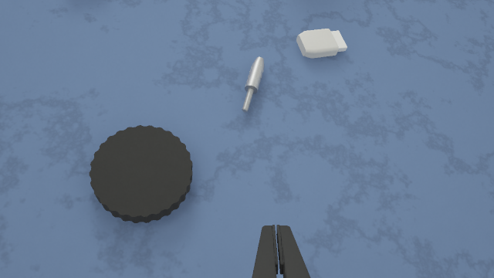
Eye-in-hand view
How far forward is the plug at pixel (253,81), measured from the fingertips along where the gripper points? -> Close to 12.4 cm.
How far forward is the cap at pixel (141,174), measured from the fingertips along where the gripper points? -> Close to 5.5 cm.
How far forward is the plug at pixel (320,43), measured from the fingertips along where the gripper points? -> Close to 16.3 cm.
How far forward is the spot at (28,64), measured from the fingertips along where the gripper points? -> Close to 11.9 cm.
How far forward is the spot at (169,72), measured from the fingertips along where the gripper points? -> Close to 13.0 cm.
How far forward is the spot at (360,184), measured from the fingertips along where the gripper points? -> Close to 7.7 cm.
